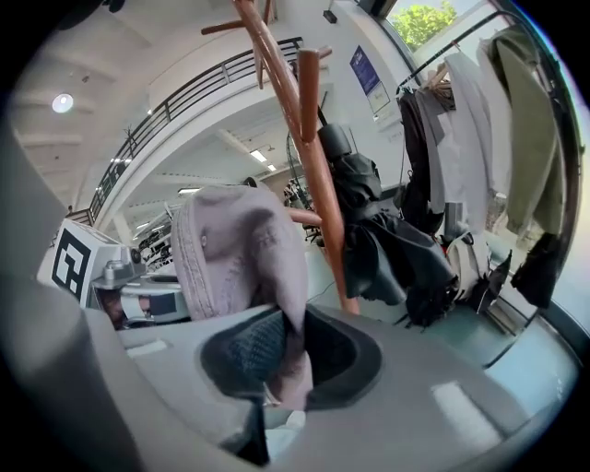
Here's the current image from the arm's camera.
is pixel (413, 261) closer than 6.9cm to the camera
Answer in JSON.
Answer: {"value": false}
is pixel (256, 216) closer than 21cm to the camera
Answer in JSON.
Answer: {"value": true}
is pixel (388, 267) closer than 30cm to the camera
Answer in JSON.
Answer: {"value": true}
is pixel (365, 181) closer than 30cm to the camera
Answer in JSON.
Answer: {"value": true}
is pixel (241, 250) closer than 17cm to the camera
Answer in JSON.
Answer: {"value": true}
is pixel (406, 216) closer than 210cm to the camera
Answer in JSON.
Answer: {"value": true}
